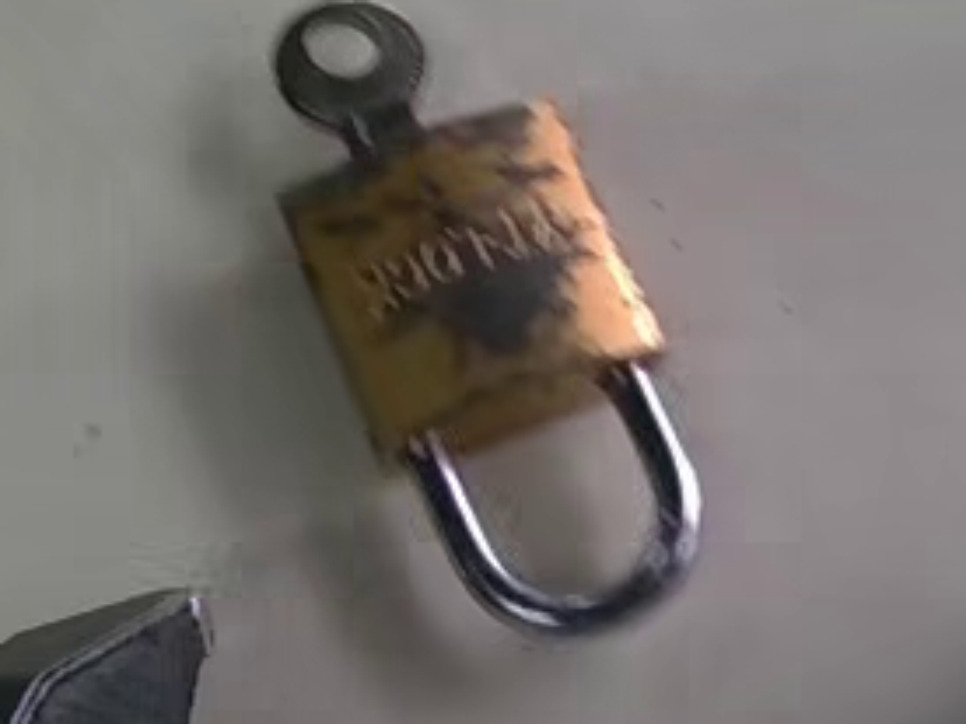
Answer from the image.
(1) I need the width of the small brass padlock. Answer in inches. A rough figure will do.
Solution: 1 inch
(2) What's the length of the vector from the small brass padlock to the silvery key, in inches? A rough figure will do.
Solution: 1 inch
